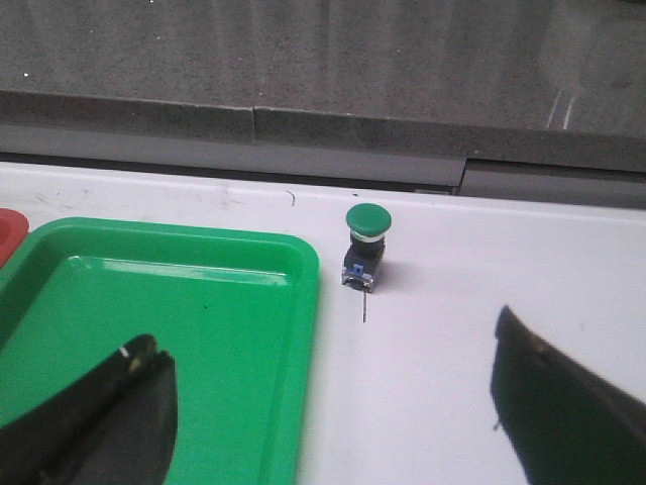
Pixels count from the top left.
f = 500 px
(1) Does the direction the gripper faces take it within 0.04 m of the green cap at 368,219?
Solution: No
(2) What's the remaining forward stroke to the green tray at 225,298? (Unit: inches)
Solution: The green tray at 225,298: 11.3 in.
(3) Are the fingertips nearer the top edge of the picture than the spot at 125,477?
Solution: Yes.
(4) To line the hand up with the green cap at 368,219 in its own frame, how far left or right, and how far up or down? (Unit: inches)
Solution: Go 1.4 in right and 2.5 in down.
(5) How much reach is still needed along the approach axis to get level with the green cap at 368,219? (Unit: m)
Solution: 0.289 m in the pointing direction.
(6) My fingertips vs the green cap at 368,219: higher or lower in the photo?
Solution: In the photo, the fingertips appear lower than the green cap at 368,219.
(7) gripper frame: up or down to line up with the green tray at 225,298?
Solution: Shift down.
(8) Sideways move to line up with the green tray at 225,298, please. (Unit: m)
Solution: From here, 0.088 m left.
